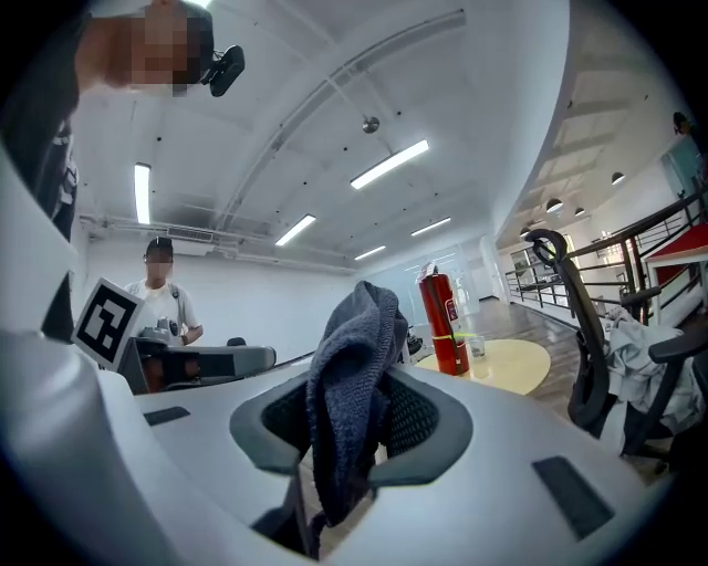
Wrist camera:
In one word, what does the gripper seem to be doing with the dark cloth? Holding
The grey-blue cloth at (352, 376) — depth? Measure in centimeters. Round it. Spell it out. Eight centimetres
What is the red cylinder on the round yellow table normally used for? It is used for putting out small fires.
Between the grey-blue cloth at (352, 376) and the spot at (417, 176), how far is it? Measure in centimeters. Round it. Spell it out. Four hundred fifty-nine centimetres
Compute the depth of the spot at (224, 229) in camera coordinates. Measure in centimeters. Round it. Spell it out. Three hundred twenty-four centimetres
Which is nearer to the camera, would you say: the spot at (270, 359) or the spot at (236, 318)? The spot at (270, 359)
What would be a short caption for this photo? Gripper holding a cloth indoors
